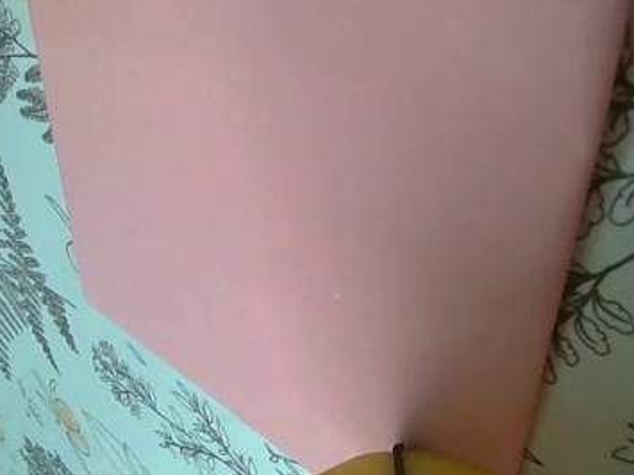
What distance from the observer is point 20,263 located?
0.17m

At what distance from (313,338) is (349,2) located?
46mm

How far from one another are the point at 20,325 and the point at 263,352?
0.343ft

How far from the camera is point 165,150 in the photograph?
0.10m

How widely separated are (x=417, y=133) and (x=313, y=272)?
2.8cm

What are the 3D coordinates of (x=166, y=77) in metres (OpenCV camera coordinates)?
(-0.020, -0.021, 0.095)

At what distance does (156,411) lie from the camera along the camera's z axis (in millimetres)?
147

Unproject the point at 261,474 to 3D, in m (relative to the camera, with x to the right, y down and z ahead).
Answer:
(-0.009, 0.042, 0.125)

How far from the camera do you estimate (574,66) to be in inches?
2.12

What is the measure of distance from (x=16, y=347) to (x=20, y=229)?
5.3cm

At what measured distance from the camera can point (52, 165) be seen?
13.3 centimetres

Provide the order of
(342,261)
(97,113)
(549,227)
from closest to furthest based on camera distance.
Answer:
1. (549,227)
2. (342,261)
3. (97,113)

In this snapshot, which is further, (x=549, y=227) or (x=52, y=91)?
(x=52, y=91)

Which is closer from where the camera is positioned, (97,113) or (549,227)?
(549,227)

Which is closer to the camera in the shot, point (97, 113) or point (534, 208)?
point (534, 208)

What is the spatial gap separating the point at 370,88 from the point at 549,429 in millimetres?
41

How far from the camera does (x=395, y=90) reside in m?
0.07

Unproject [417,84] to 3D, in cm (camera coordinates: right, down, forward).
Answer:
(1.0, -1.5, 6.6)

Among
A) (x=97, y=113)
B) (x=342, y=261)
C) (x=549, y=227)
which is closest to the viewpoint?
(x=549, y=227)

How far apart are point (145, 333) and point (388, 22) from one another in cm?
8.8

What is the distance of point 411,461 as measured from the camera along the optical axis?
85mm

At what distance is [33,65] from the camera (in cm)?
12.2

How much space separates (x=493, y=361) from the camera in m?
0.07
